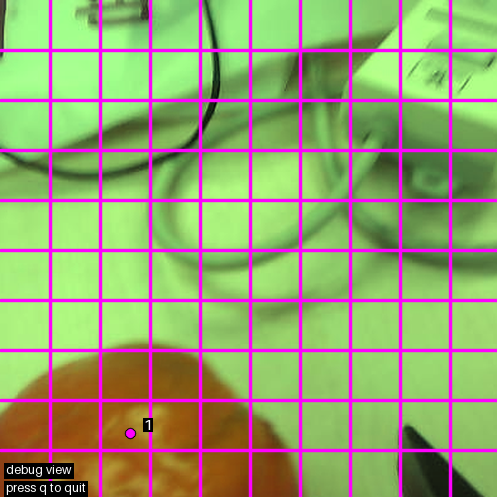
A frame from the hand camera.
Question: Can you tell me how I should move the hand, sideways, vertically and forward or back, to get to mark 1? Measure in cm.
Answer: 0.4 to the left, 1.4 up, 1.1 back

